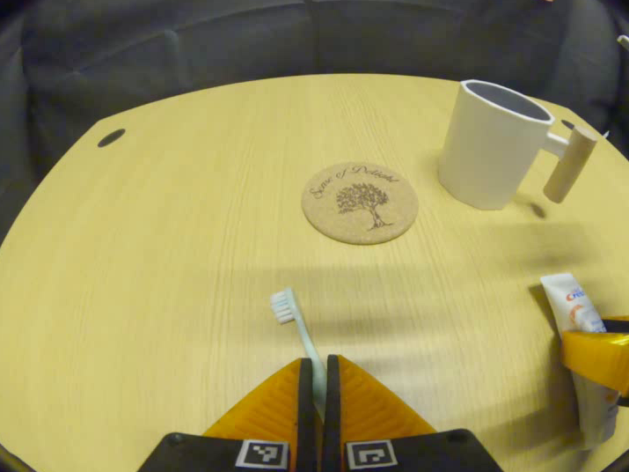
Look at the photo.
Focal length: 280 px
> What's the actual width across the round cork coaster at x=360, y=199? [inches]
Around 3.9 inches
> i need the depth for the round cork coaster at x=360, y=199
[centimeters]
Around 22.8 centimeters
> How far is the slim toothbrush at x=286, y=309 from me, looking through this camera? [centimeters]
Around 17.6 centimeters
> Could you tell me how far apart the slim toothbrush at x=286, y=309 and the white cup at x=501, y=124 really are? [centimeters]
Around 21.5 centimeters
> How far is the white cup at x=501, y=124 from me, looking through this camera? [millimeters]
Around 154 millimeters
